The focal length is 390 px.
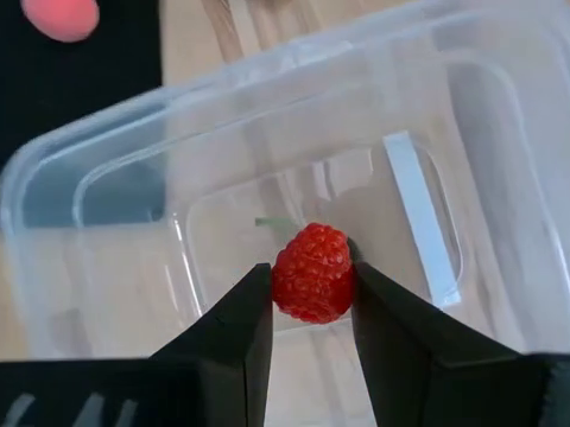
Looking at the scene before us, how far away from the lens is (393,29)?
183 millimetres

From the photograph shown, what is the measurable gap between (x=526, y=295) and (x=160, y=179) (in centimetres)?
18.2

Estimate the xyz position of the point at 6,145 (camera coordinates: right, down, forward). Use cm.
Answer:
(-15.1, -3.7, 20.5)

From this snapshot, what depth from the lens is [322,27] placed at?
0.189 m

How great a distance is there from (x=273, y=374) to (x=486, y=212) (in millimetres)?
129

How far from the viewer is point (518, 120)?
0.173 meters

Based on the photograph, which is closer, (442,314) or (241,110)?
(442,314)

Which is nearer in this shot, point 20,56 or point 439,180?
point 439,180

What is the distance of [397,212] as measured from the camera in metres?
0.183

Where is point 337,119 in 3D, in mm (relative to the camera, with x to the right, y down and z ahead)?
(26, -46, 189)

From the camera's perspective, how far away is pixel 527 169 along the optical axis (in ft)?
0.567

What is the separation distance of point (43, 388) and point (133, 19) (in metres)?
0.211

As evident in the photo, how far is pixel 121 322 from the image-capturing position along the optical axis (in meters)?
0.213

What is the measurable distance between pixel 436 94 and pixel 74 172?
0.157 metres

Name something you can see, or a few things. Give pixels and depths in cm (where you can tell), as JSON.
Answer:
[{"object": "red raspberry", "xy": [312, 273], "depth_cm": 9.9}, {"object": "open clear tupperware", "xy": [510, 141]}]

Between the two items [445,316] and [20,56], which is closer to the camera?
[445,316]

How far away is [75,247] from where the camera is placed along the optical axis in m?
0.216

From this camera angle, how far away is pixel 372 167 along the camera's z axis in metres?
0.185
